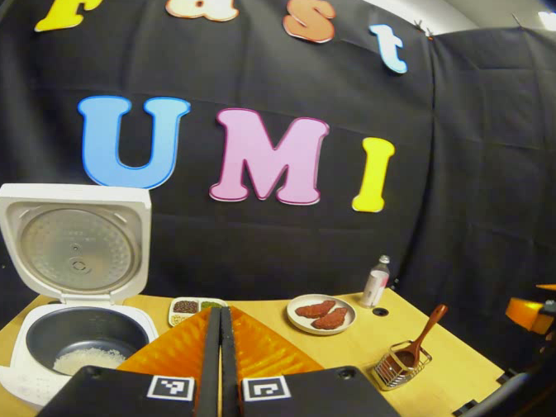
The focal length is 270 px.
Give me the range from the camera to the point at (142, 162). 66.0 cm.
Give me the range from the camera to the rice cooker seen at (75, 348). 32.3 cm.
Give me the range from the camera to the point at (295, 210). 84.4 cm.
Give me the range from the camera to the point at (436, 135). 91.5 cm.
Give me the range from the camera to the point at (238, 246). 81.4 cm.
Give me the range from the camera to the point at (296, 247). 87.7 cm.
